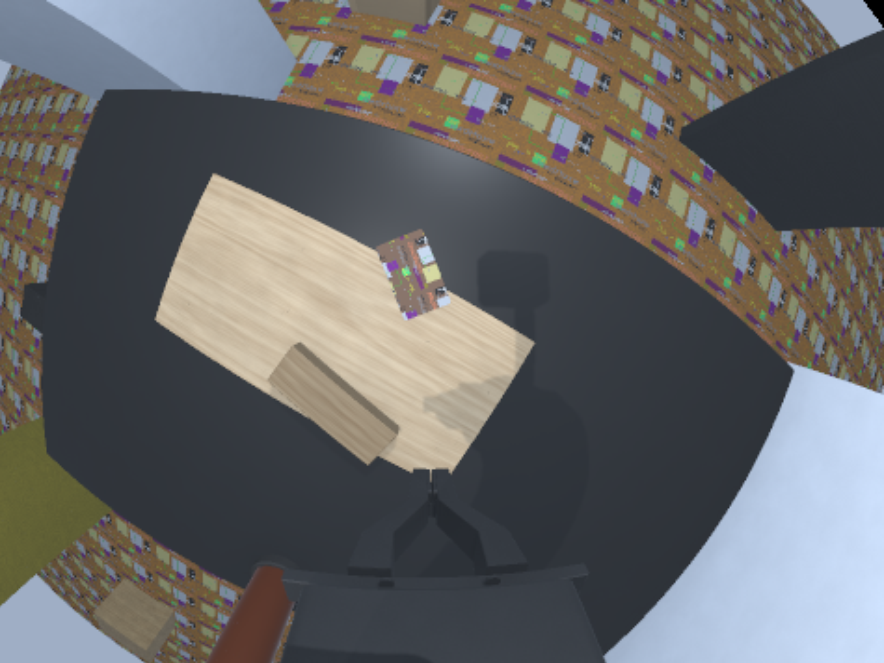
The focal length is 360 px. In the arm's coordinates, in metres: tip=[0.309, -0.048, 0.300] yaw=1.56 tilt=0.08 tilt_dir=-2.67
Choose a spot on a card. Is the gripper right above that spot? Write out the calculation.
Card: pixel (414, 274)
Going straight down, the gripper lands at: (428, 370)
Offset right in the image ≈ -0.016 m
Offset up in the image ≈ 0.105 m
Image right, in the arm's axes = (cos(yaw), sin(yaw)) = (cos(1.56), sin(1.56)) = (0.011, 1.000)
Image up, in the arm's axes = (-sin(yaw), cos(yaw)) = (-1.000, 0.011)
Move = offset right × image right + offset up × image up = -0.016 × (0.011, 1.000) + 0.105 × (-1.000, 0.011) = (-0.105, -0.015) m
Target = tip + move = (0.309, -0.048) + (-0.105, -0.015) = (0.204, -0.063) m
Length of the move = √((-0.105)² + (-0.015)²) = 0.106 m
Lined up (within 0.02 m)? 0.106 ≥ 0.02, so no
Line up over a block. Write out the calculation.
Block: pixel (334, 403)
Going straight down, the gripper lands at: (428, 370)
Offset right in the image ≈ -0.101 m
Offset up in the image ≈ -0.031 m
Image right, in the arm's axes = (cos(yaw), sin(yaw)) = (cos(1.56), sin(1.56)) = (0.011, 1.000)
Image up, in the arm's axes = (-sin(yaw), cos(yaw)) = (-1.000, 0.011)
Move = offset right × image right + offset up × image up = -0.101 × (0.011, 1.000) + (-0.031) × (-1.000, 0.011) = (0.030, -0.101) m
Target = tip + move = (0.309, -0.048) + (0.030, -0.101) = (0.339, -0.149) m
Length of the move = √(0.030² + (-0.101)²) = 0.105 m
Lined up to begin with (within 0.02 m)? 0.105 ≥ 0.02, so no
